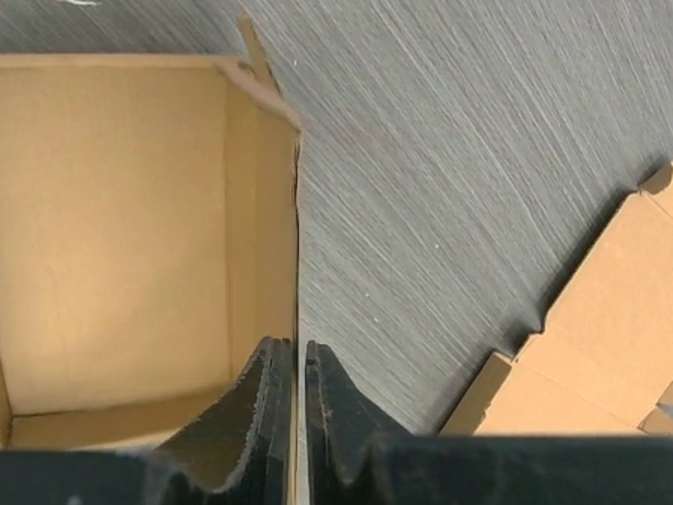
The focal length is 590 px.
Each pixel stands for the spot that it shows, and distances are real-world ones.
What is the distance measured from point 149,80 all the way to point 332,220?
5.22 inches

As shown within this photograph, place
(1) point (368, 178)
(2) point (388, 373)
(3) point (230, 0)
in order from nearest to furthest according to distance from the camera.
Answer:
(3) point (230, 0) < (1) point (368, 178) < (2) point (388, 373)

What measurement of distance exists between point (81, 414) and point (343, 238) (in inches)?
7.35

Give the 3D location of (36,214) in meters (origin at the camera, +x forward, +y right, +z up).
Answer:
(0.286, -0.148, 0.019)

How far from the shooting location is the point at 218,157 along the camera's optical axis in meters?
0.312

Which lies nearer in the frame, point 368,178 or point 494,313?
point 368,178

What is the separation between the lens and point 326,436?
0.086 meters

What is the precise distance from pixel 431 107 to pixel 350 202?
0.245ft

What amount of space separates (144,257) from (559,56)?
0.287 meters

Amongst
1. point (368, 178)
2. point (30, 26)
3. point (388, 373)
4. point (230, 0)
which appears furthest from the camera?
point (388, 373)

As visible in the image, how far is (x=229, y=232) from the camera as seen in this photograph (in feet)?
1.065

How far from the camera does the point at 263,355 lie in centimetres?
13.2

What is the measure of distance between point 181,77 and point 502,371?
0.300 meters

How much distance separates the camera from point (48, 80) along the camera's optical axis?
0.269m

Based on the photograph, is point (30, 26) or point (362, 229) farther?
point (362, 229)

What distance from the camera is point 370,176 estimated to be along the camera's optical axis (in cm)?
36.2

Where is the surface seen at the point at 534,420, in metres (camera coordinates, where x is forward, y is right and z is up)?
(0.504, 0.169, -0.143)

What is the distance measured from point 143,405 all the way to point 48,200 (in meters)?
0.134

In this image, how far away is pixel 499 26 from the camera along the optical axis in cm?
36.4

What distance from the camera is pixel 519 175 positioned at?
409mm

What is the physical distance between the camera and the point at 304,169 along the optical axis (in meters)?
0.342

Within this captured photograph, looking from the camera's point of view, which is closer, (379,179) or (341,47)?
(341,47)

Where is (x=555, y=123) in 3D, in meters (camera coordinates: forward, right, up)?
(0.406, 0.146, 0.086)
